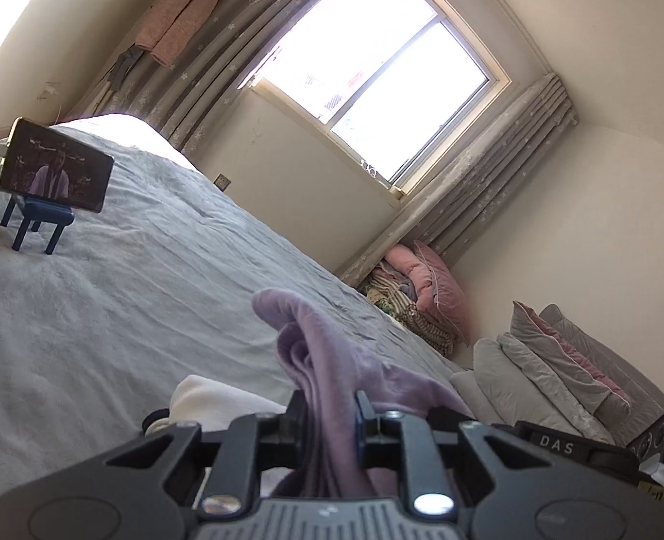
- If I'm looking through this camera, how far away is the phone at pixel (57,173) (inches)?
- The depth is 12.2 in.
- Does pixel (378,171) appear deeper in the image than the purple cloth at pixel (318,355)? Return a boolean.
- true
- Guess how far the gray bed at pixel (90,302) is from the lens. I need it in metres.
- Somewhere near 0.318 m.
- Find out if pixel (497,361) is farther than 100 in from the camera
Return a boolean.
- false
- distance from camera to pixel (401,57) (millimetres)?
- Maybe 2205 mm.
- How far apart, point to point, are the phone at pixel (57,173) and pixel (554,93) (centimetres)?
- Estimated: 312.5 cm.
